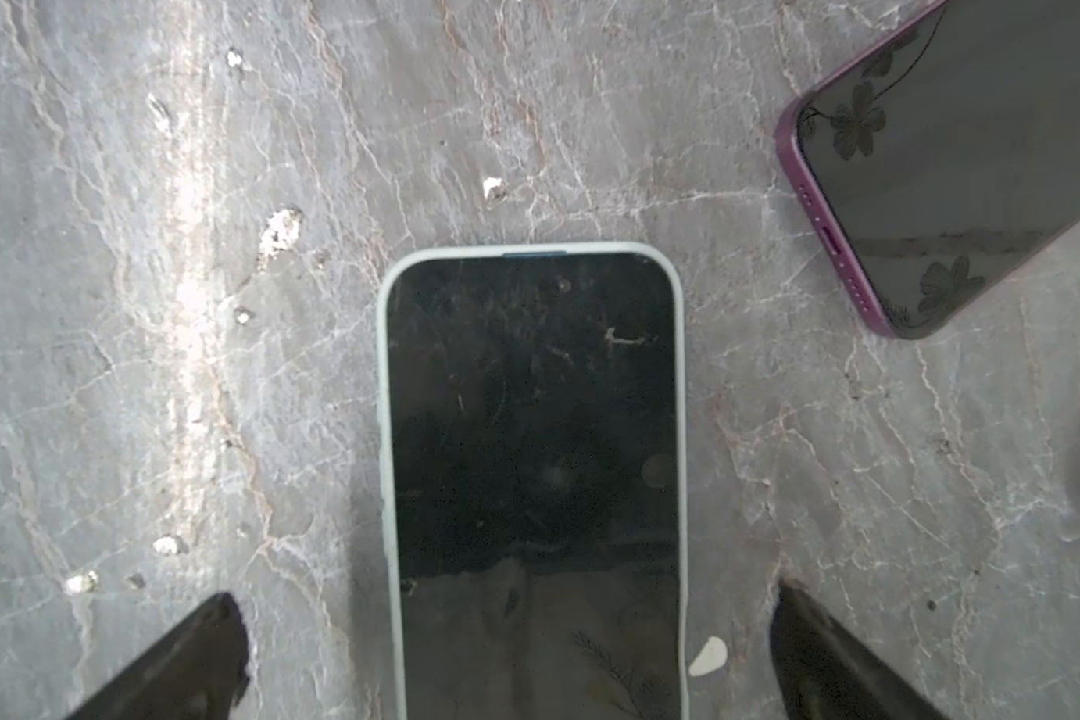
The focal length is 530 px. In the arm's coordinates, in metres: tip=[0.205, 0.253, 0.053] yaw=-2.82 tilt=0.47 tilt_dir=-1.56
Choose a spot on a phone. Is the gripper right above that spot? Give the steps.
Phone: pixel (533, 405)
Where the gripper would land: (475, 542)
Offset right in the image: about 0.014 m
Offset up in the image: about 0.031 m
Image right, in the arm's axes = (cos(yaw), sin(yaw)) = (cos(-2.82), sin(-2.82)) = (-0.949, -0.316)
Image up, in the arm's axes = (-sin(yaw), cos(yaw)) = (0.316, -0.949)
Move = offset right * image right + offset up * image up = 0.014 * (-0.949, -0.316) + 0.031 * (0.316, -0.949) = (-0.003, -0.034) m
Goal = tip + move = (0.205, 0.253) + (-0.003, -0.034) = (0.202, 0.219) m
Length of the move = sqrt((-0.003)^2 + (-0.034)^2) = 0.034 m
Lined up (within 0.02 m)? 0.034 >= 0.02, so no
